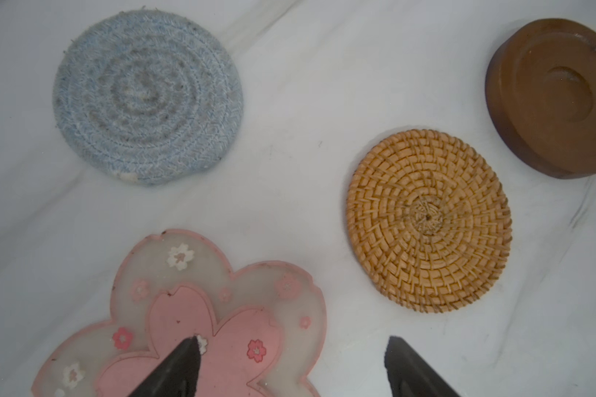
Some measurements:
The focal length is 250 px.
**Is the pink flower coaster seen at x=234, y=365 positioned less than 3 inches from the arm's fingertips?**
yes

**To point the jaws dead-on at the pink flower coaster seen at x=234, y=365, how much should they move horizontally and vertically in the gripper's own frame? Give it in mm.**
32 millimeters to the left, then 40 millimeters down

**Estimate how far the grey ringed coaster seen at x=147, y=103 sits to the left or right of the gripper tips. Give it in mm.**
90 millimeters to the left

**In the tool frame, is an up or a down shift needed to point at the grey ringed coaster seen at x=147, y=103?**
up

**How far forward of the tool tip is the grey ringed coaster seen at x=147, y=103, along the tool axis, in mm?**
roughly 101 millimeters

